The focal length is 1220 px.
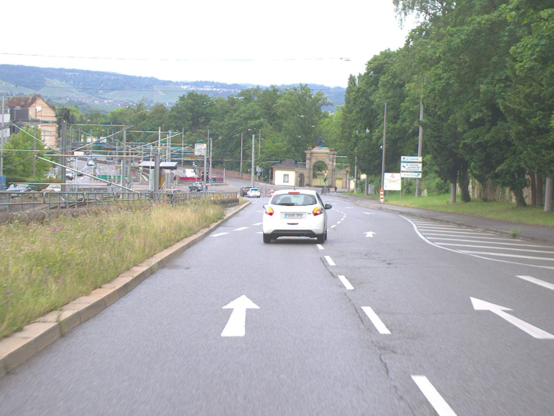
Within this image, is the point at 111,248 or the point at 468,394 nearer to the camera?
the point at 468,394

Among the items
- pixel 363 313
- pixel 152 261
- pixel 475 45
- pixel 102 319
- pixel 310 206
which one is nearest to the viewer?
pixel 102 319

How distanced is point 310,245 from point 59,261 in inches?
573

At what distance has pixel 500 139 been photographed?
212 ft

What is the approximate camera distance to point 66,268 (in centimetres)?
1603

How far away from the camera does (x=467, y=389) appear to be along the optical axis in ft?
29.8

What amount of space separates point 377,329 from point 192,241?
16409mm

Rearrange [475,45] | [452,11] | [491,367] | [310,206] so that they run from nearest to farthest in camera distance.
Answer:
[491,367], [310,206], [475,45], [452,11]

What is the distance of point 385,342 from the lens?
38.8 ft

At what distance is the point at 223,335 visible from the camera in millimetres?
12106

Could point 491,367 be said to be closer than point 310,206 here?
Yes

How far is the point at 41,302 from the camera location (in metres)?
12.6

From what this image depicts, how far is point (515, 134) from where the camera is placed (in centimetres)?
5948

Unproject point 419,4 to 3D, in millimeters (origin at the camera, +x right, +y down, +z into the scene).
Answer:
(8253, -11637, 70026)

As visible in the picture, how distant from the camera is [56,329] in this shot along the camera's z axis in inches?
447

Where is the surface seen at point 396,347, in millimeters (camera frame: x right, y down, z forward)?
(1119, 1302, 11433)

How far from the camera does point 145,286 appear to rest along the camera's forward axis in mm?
18288

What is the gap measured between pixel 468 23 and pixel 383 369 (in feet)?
193

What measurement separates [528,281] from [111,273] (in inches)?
282

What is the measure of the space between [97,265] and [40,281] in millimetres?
4335

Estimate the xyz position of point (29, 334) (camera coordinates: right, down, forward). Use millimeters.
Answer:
(-2219, 1128, 10947)

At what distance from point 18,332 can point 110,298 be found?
4122mm

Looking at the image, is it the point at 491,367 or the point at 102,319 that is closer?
the point at 491,367
